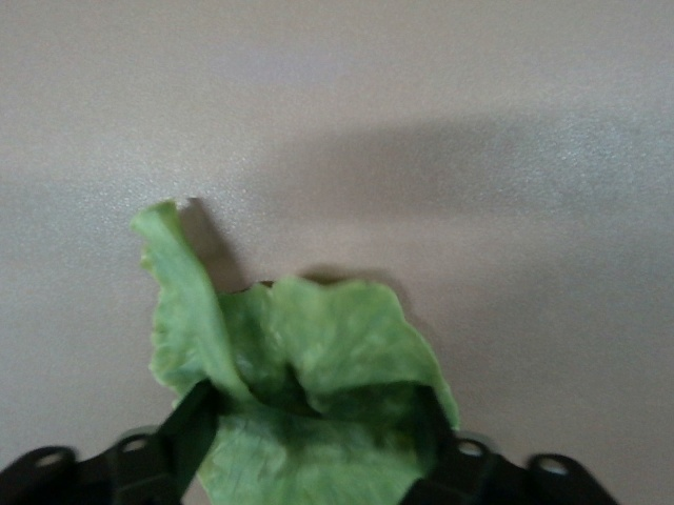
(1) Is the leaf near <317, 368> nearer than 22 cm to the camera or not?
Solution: yes
